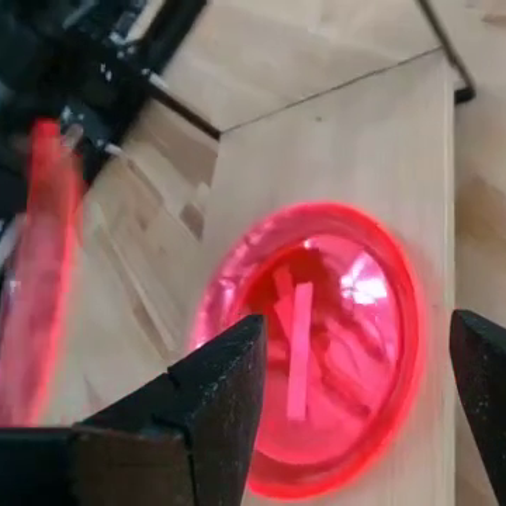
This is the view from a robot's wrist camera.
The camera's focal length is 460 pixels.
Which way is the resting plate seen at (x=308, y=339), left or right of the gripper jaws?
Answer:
left
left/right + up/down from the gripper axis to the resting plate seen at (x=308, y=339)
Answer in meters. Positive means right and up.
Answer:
[-0.015, -0.075]
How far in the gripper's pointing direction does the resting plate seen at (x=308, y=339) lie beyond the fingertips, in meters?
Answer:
0.121
